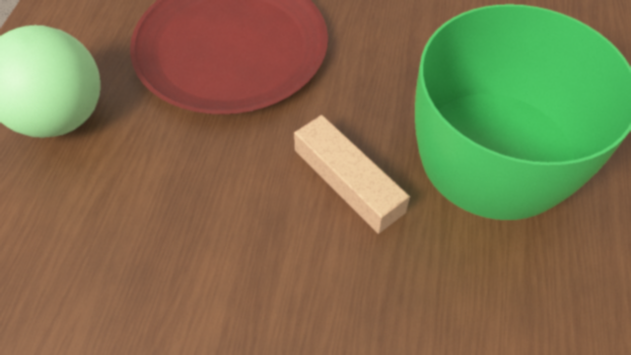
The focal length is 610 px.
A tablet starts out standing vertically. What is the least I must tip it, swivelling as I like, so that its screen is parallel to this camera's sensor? 56 degrees
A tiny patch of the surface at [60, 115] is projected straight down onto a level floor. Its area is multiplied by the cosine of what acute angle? 88 degrees
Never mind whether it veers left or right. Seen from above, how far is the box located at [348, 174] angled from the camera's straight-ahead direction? 39 degrees
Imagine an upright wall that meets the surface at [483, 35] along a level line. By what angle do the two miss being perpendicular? 86 degrees
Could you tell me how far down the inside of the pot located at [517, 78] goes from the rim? 2.6 inches
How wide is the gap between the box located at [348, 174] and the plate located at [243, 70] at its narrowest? 1.2 inches
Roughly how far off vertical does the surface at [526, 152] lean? 90 degrees
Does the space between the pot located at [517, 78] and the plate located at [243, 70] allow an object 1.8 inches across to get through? yes
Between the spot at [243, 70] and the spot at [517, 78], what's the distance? 7.1 inches
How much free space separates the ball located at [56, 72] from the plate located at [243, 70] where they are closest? 1.1 inches
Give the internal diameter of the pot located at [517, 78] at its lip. 4.3 inches
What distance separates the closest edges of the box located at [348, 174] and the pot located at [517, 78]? 0.8 inches
